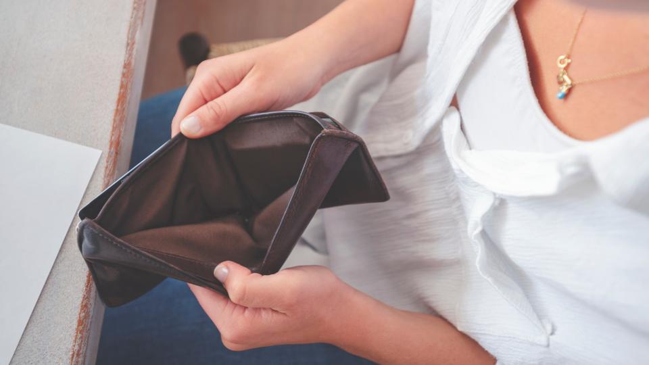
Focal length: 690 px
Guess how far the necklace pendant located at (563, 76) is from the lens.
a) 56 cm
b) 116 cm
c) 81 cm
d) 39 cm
d) 39 cm

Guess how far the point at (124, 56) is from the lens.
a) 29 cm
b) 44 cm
b) 44 cm

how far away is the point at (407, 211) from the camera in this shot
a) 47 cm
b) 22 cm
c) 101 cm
a) 47 cm

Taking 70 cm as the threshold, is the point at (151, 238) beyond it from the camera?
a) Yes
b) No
b) No

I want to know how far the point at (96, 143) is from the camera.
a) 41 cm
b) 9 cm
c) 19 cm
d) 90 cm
a) 41 cm

